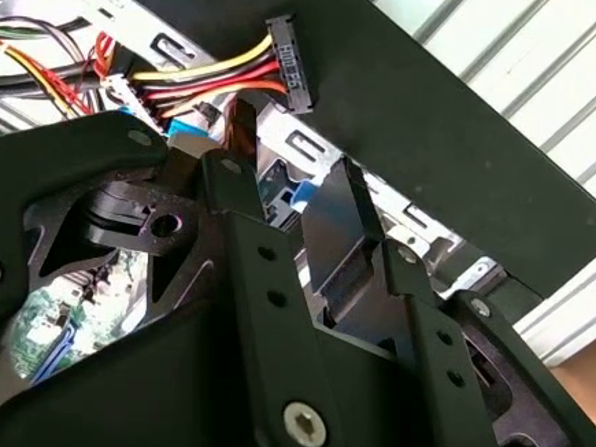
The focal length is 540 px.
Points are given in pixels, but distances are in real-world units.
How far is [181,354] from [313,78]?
0.094 metres

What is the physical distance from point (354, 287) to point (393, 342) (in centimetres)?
2.6

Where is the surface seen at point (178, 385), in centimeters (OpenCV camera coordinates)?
(-1.5, 2.1, 7.0)

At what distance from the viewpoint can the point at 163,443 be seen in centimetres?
6.2

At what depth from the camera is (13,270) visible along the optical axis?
6.7 centimetres

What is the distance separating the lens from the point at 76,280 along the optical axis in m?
0.358

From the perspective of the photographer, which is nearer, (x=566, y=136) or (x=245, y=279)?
(x=245, y=279)

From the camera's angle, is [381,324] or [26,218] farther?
[381,324]

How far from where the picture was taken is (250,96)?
0.500ft

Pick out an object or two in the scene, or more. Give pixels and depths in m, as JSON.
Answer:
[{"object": "connector", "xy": [285, 66], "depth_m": 0.129}]

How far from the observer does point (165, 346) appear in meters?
0.074

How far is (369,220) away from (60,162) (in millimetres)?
74

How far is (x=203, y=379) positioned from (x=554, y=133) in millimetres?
351

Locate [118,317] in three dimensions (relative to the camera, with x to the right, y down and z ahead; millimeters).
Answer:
(-130, 68, 387)

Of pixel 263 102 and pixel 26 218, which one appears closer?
pixel 26 218

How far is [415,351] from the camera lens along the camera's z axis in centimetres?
9.2

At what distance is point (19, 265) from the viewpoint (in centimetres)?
6.8

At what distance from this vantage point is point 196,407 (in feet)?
0.224
